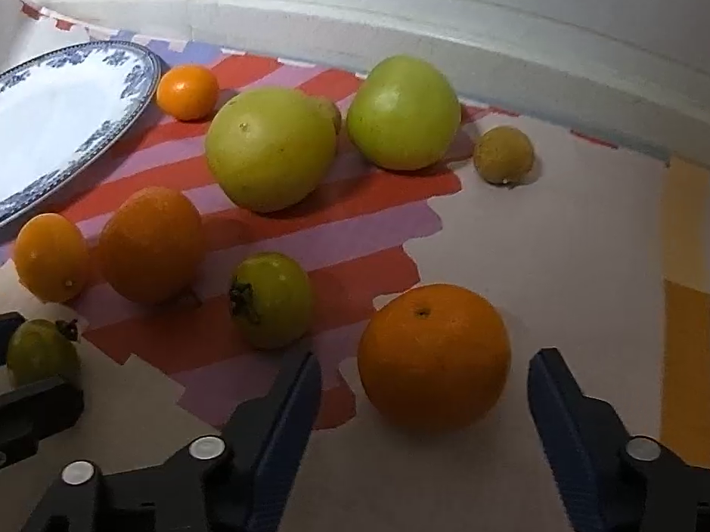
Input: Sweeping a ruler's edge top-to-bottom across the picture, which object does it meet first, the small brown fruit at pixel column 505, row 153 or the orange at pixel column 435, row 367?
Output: the small brown fruit
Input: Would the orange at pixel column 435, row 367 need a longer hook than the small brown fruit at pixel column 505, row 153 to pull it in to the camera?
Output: no
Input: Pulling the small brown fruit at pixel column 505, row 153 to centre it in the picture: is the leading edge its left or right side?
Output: left
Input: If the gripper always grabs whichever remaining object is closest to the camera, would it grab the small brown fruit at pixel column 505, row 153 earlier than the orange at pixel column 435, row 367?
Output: no
